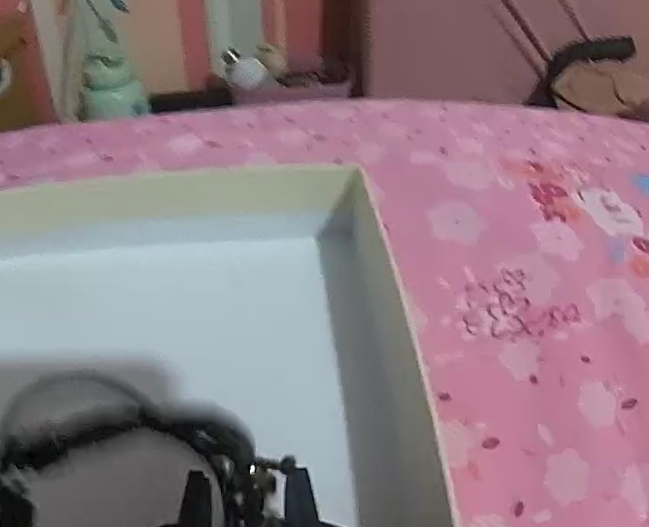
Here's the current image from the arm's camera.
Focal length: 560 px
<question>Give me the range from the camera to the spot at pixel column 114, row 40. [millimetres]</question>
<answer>834 millimetres.</answer>
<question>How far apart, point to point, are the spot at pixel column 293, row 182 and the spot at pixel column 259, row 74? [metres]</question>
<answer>0.71 metres.</answer>
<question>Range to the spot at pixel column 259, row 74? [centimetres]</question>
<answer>86 centimetres.</answer>
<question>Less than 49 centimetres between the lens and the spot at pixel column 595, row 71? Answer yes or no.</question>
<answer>No.</answer>
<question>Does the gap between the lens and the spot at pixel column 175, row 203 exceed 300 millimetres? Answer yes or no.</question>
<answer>No.</answer>
